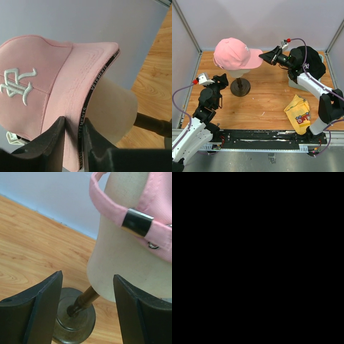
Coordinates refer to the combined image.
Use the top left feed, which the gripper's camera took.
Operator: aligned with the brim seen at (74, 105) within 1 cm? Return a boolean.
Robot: false
